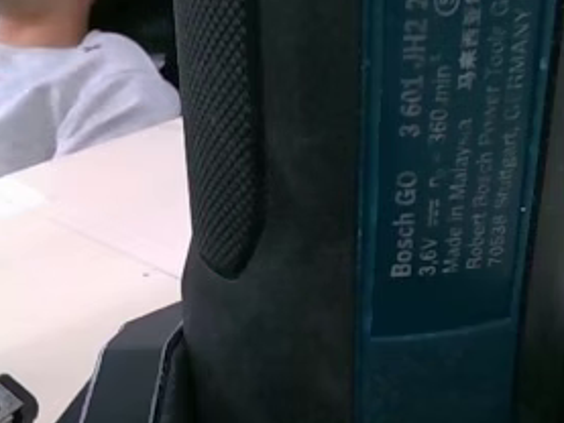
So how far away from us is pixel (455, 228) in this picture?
I'd estimate 6.3 centimetres.
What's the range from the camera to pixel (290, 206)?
Roughly 6.3 centimetres.
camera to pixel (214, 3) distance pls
I'd estimate 6.3 centimetres.
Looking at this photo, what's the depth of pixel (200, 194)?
Around 6.9 centimetres.
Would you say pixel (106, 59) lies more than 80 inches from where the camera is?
No.
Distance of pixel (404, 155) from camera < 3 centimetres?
No.
